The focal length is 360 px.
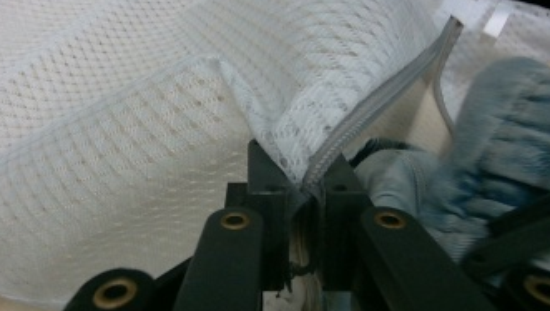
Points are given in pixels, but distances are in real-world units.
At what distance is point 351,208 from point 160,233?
96mm

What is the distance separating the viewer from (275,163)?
9.0 cm

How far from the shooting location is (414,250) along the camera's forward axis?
62mm

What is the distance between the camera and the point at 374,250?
6.2 centimetres

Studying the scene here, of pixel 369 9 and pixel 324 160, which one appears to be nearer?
pixel 324 160

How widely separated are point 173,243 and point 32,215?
0.053 meters

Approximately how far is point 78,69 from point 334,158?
186mm

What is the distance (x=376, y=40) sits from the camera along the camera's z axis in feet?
0.374

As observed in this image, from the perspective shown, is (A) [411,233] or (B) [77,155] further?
(B) [77,155]

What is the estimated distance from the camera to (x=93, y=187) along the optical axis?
0.401 feet

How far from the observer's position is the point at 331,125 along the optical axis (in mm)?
94

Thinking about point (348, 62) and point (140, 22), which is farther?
point (140, 22)

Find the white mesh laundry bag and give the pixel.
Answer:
(117, 95)

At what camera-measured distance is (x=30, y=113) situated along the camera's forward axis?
0.627ft

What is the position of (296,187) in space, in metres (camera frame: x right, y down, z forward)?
(0.005, 0.007, 0.086)

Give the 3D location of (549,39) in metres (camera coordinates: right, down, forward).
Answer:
(0.189, -0.081, 0.251)

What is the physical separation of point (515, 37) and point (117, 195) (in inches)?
10.75

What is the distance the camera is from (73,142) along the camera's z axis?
4.94 inches
